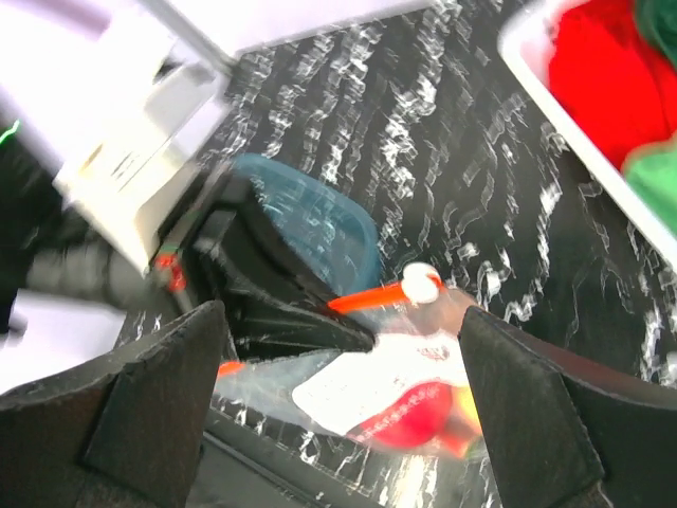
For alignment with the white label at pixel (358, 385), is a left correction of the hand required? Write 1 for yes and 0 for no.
0
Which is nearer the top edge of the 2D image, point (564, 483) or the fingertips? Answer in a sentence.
The fingertips are nearer the top of the 2D image than point (564, 483).
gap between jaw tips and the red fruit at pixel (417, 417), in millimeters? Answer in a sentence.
The straight-line distance between the gripper tips and the red fruit at pixel (417, 417) is 147 millimeters.
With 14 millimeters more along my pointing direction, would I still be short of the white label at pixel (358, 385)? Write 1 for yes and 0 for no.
1
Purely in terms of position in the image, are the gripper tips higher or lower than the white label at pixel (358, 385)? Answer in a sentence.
The gripper tips are higher in the image.
